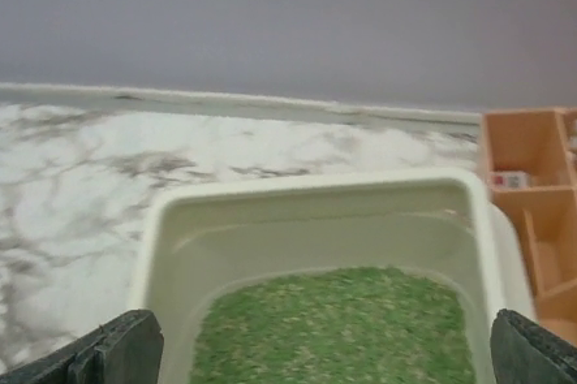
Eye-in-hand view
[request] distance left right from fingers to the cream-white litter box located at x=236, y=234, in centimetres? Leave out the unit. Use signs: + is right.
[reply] -8.3
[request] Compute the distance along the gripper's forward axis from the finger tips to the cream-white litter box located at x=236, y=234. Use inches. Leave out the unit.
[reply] 8.9
